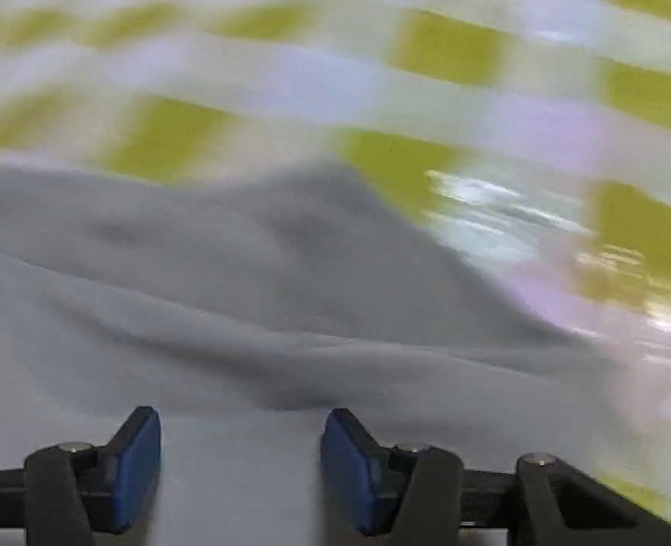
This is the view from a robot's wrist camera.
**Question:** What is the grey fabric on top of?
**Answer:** The grey fabric is on top of a yellow-green and white checkered covering.

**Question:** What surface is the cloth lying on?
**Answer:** A shiny checkered covering

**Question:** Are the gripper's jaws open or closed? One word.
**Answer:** Open

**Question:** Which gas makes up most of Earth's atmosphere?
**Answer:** Nitrogen

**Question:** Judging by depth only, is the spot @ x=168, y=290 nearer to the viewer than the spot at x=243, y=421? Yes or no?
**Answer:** No

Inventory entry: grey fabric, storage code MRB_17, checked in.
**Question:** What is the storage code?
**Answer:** The storage code is MRB_17.

